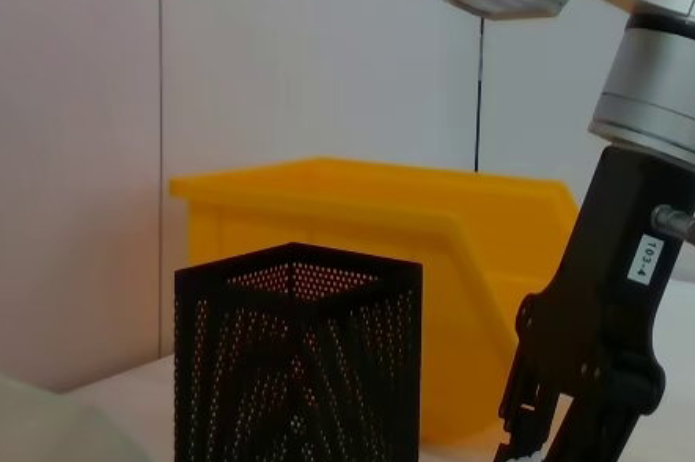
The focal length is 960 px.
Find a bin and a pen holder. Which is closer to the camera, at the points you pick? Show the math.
Bin: pixel (469, 302), depth ≈ 44.9 cm
Pen holder: pixel (297, 338), depth ≈ 33.9 cm
Comparison: 33.9 < 44.9
Closer to the camera: pen holder
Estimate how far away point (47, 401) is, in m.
0.389
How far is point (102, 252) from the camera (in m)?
0.564
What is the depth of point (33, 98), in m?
0.515
